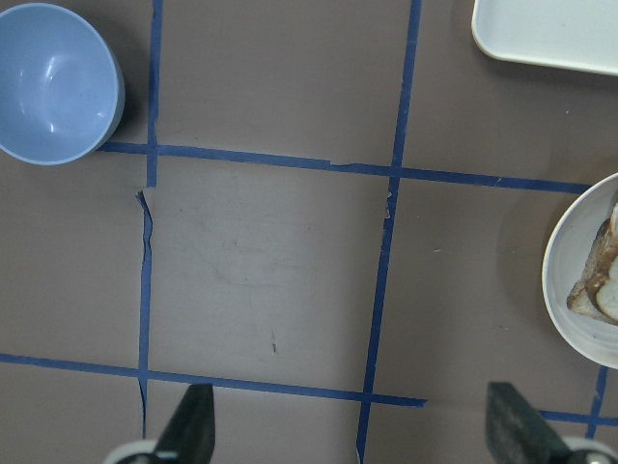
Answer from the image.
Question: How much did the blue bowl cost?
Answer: I can't tell from the photo.

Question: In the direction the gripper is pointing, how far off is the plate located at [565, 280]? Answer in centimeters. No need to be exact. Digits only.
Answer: 28

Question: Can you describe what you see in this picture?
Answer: I'm looking down at a brownish-grey surface marked into a grid with blue tape, with a light blue bowl at the upper left, part of a white tray-like object at the upper right, a white dish holding what looks like bread at the right, and my dark gripper fingers at the bottom.

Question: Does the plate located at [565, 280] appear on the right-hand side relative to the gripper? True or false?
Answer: True.

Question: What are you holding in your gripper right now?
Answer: Nothing; it's open and empty.

